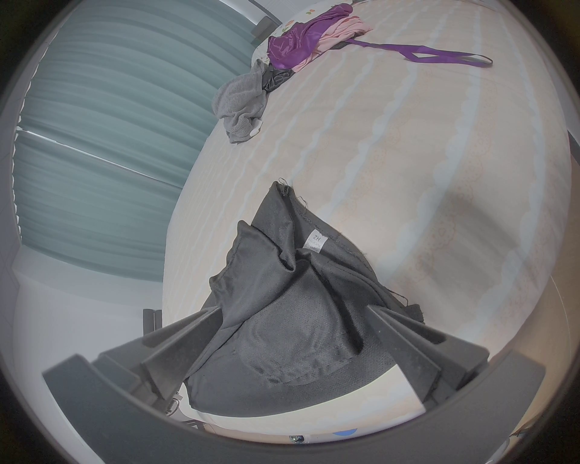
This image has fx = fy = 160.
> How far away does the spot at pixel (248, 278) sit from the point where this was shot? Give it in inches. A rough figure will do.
Approximately 8 in.
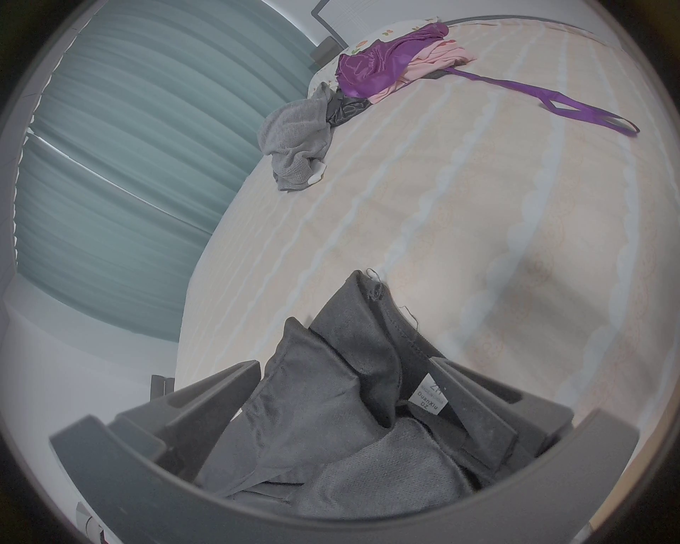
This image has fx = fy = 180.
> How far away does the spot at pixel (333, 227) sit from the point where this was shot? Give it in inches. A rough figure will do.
Approximately 8 in.
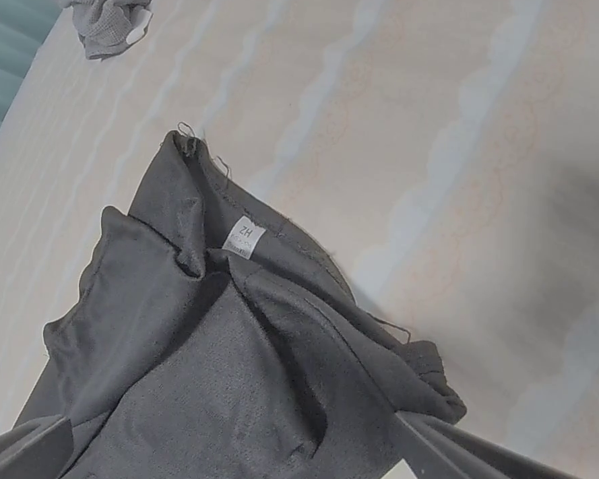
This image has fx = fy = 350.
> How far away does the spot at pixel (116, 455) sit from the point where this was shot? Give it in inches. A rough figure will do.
Approximately 6 in.
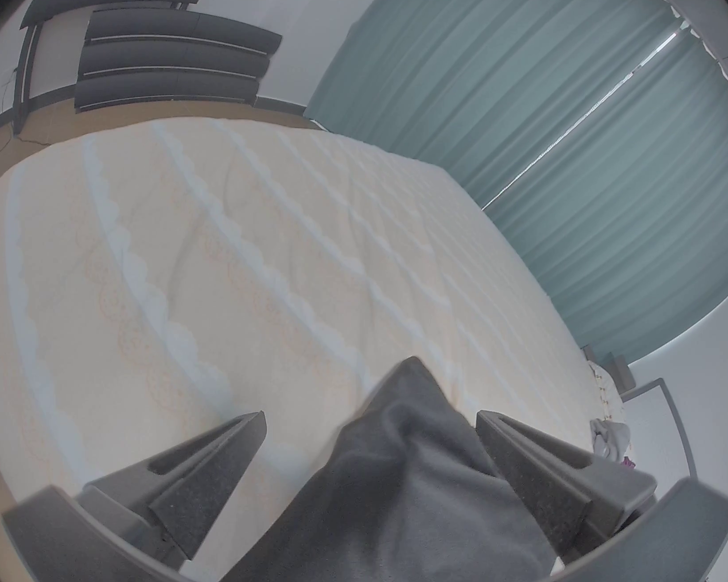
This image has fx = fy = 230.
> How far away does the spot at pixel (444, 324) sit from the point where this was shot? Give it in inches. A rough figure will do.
Approximately 10 in.
